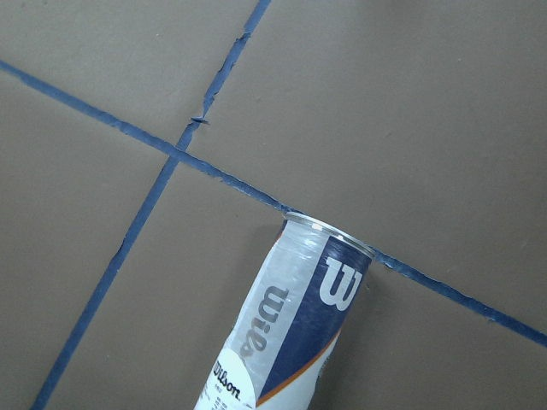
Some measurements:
Prompt: Checking: how far is the spot at pixel [467, 326] from my camera right now?
a. 0.34 meters b. 0.12 meters c. 0.20 meters
Response: a

Prompt: How far back from the lens is the spot at pixel [249, 35]?
a. 0.19 meters b. 0.38 meters
Response: b

Prompt: What distance is the spot at pixel [42, 172] from the camera at?
a. 0.11 meters b. 0.16 meters c. 0.36 meters d. 0.24 meters
Response: c

